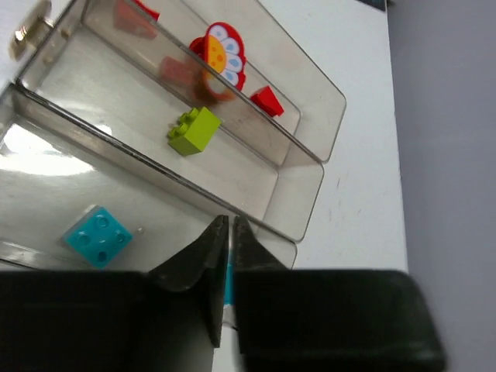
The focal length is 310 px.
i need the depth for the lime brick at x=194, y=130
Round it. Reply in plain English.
Depth: 23 centimetres.
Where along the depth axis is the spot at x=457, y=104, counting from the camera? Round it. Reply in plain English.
The depth is 47 centimetres.
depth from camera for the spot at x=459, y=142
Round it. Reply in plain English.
It's about 47 centimetres away.
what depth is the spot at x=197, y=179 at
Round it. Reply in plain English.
That's 27 centimetres.
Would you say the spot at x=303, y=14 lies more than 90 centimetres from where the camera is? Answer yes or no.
No.
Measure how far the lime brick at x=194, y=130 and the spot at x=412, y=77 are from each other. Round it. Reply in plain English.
The distance is about 45 centimetres.
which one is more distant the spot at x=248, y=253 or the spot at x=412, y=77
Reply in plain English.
The spot at x=412, y=77 is further away.
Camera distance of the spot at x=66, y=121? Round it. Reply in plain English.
The camera is 16 centimetres from the spot at x=66, y=121.
